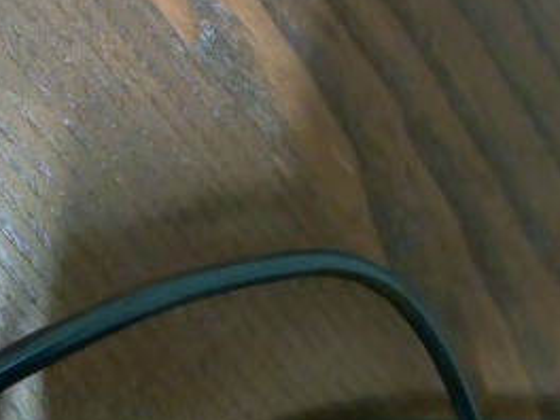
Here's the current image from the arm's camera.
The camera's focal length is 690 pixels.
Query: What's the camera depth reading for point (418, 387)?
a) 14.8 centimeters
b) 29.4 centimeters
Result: a
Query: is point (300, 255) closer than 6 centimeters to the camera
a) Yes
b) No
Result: b
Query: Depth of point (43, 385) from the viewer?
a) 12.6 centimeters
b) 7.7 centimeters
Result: a
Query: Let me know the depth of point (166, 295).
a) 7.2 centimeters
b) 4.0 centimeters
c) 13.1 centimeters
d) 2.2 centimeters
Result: c
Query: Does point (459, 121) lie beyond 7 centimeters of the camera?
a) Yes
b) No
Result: a
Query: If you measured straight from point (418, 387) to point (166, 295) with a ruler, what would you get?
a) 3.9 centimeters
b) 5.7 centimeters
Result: b
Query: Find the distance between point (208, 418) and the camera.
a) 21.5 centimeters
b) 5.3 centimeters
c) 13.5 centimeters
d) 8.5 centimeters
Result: c
